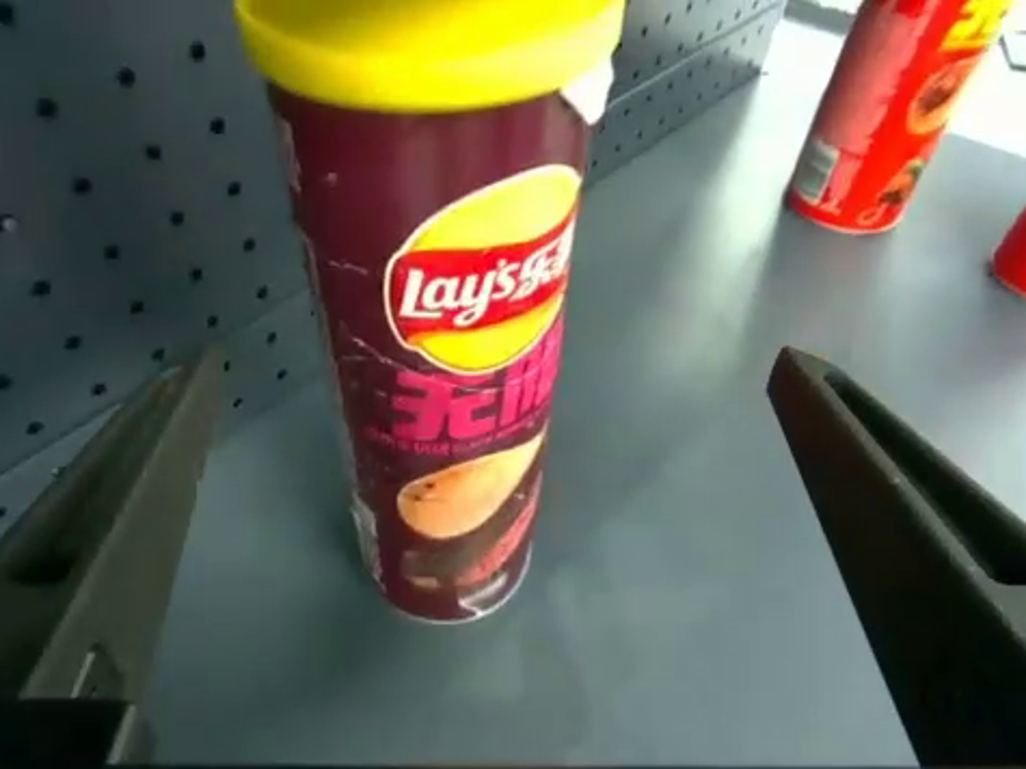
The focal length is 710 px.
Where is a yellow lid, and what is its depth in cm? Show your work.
Pixel: (385, 55)
Endpoints: (251, 56), (603, 56)
Apparent size = 603 − 251 = 352 px
Real size ≈ 6.1 cm
Distance = focal length × real size / apparent size = 710 × 6.1 / 352 = 12.3 cm
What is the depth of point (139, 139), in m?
0.233
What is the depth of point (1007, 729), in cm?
7.5
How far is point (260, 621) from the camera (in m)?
0.268
